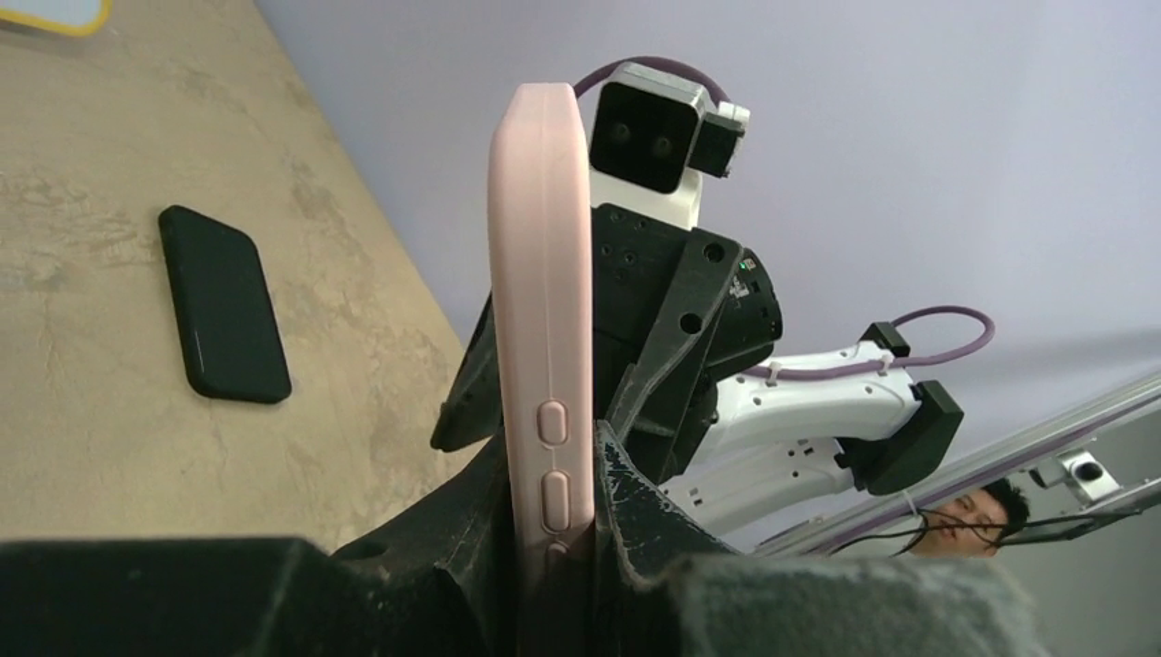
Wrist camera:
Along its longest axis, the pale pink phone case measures 71 mm.
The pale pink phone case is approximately 12 mm in width.
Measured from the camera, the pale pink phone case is 69 mm away.
